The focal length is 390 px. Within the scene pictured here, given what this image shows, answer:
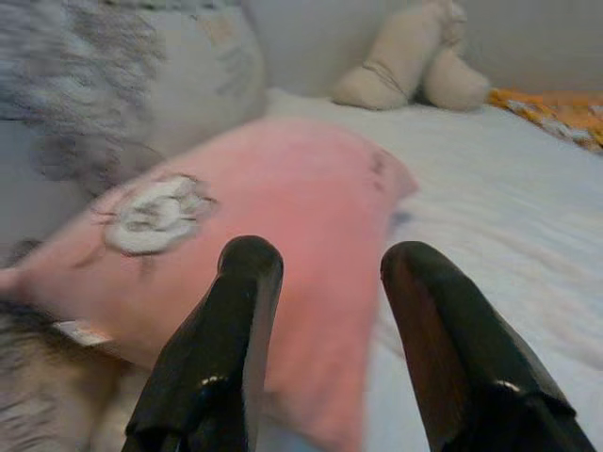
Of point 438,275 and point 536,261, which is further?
point 536,261

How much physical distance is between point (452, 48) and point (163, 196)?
111.9 cm

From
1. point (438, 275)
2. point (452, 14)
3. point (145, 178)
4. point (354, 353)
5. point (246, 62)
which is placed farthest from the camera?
point (452, 14)

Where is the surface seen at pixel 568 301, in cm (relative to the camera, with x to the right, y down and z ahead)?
(28.8, 8.1, 41.7)

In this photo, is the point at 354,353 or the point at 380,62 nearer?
the point at 354,353

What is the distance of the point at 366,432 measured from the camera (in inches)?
11.34

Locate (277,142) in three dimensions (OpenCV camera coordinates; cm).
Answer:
(-2.7, -8.6, 38.8)

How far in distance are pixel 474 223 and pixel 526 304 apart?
0.567 feet

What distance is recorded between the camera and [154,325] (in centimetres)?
24.2

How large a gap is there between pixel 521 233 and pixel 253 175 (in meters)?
0.413

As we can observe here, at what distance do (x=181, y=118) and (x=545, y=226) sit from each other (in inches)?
21.23

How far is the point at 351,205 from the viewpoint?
0.335 meters

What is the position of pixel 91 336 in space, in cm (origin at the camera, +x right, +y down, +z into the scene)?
(-13.9, 7.1, 25.0)

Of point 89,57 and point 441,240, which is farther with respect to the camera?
point 441,240

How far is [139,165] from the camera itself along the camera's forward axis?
1.304ft

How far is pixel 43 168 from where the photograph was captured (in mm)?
299

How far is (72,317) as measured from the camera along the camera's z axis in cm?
25.2

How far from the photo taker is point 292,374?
0.230 m

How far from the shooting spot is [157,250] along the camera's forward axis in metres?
0.261

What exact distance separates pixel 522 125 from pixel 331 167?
35.66 inches

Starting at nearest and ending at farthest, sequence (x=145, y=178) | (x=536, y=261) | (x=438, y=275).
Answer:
(x=438, y=275) < (x=145, y=178) < (x=536, y=261)

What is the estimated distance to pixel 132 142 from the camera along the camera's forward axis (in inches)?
15.44

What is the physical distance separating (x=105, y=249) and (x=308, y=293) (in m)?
0.138
